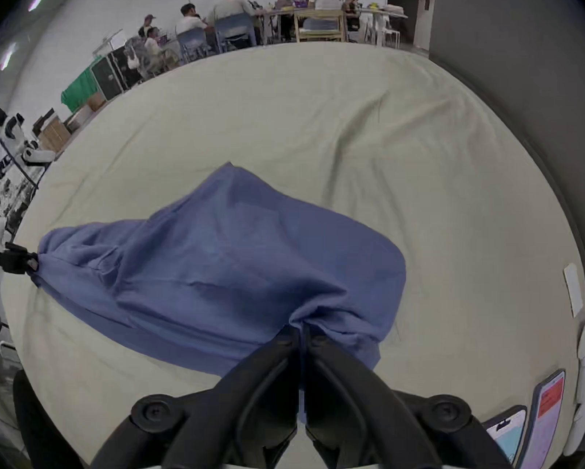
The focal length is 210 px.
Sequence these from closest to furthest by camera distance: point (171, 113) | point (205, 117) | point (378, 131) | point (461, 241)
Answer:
point (461, 241)
point (378, 131)
point (205, 117)
point (171, 113)

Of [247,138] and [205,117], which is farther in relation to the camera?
[205,117]

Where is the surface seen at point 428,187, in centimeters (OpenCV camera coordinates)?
(15.7, -5.6, 20.3)

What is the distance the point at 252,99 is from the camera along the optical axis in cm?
35.3

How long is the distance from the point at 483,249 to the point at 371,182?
0.147 metres

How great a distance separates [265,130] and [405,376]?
1.104ft

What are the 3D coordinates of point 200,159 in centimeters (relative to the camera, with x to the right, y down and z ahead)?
(-13.2, -10.9, 26.8)

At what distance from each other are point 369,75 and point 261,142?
0.379 m

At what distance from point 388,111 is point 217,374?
1.447 feet

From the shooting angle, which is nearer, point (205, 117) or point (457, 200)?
point (457, 200)

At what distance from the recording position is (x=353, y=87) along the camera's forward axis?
351 mm

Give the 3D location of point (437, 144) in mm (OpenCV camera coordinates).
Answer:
(215, -138, 243)

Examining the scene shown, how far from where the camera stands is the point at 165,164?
0.277 metres

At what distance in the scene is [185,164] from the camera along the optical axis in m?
0.267

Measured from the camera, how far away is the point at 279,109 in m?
0.317

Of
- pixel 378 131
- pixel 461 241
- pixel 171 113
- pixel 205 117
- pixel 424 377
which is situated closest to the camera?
pixel 424 377

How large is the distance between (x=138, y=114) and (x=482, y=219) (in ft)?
2.809

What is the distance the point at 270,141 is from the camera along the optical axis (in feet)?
0.875

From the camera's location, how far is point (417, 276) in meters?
0.158

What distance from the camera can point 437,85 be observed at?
380 mm

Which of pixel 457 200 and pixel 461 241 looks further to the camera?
pixel 457 200

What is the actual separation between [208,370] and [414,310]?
200 mm

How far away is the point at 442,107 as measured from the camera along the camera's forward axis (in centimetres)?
30.6
